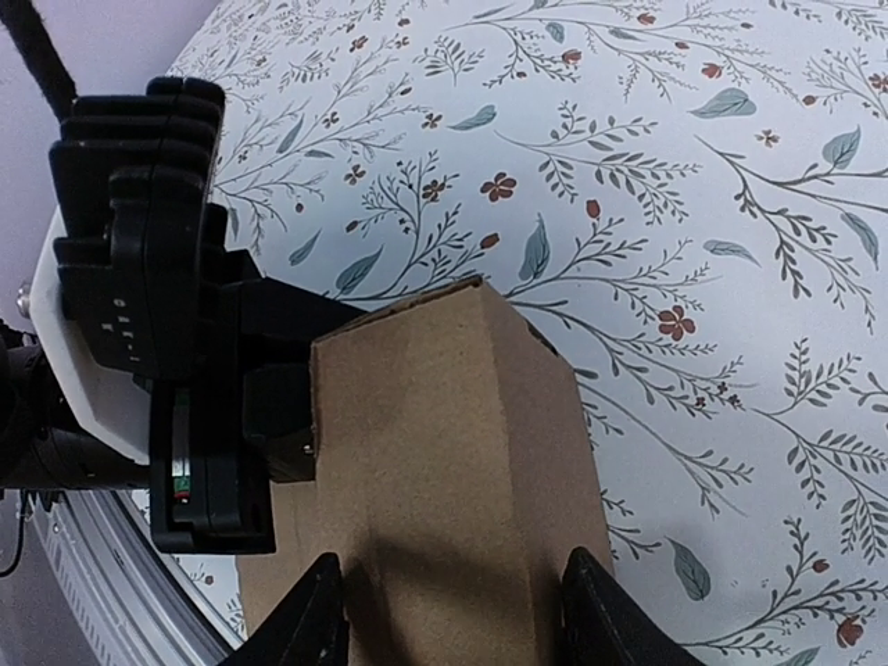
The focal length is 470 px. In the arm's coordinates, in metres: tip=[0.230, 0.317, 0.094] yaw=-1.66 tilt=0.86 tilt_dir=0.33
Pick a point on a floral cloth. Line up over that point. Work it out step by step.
Floral cloth: at (658, 172)
Going straight down, the gripper lands at: (451, 573)
Error right in the picture ≈ 0.064 m
Error up in the picture ≈ 0.144 m
Picture right, in the arm's axes = (cos(yaw), sin(yaw)) = (cos(-1.66), sin(-1.66)) = (-0.089, -0.996)
Picture up, in the arm's axes = (-sin(yaw), cos(yaw)) = (0.996, -0.089)
Move = error right × picture right + error up × picture up = 0.064 × (-0.089, -0.996) + 0.144 × (0.996, -0.089) = (0.138, -0.077) m
Target = tip + move = (0.230, 0.317) + (0.138, -0.077) = (0.368, 0.240) m
Distance to move = √(0.138² + (-0.077)²) = 0.158 m
Lined up already (within 0.02 m)? 0.158 ≥ 0.02, so no
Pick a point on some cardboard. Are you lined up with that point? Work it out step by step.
Cardboard: at (454, 496)
Going straight down, the gripper lands at: (451, 573)
Error right in the picture ≈ 0.003 m
Error up in the picture ≈ 0.017 m
Picture right, in the arm's axes = (cos(yaw), sin(yaw)) = (cos(-1.66), sin(-1.66)) = (-0.089, -0.996)
Picture up, in the arm's axes = (-sin(yaw), cos(yaw)) = (0.996, -0.089)
Move = error right × picture right + error up × picture up = 0.003 × (-0.089, -0.996) + 0.017 × (0.996, -0.089) = (0.017, -0.005) m
Target = tip + move = (0.230, 0.317) + (0.017, -0.005) = (0.247, 0.312) m
Distance to move = √(0.017² + (-0.005)²) = 0.018 m
Lined up (within 0.02 m)? 0.018 < 0.02, so yes
